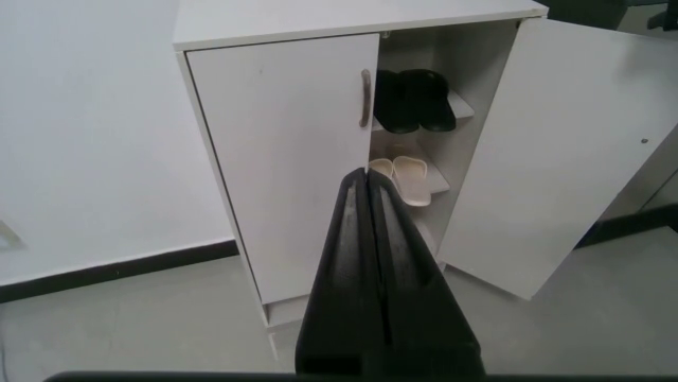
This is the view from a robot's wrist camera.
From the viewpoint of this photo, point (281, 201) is 23 inches away.
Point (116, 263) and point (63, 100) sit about 19 inches from each other.
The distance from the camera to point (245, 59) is 16 inches.
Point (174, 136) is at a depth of 29 inches.
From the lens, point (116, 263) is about 37 inches away.
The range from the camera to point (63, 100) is 25 inches.
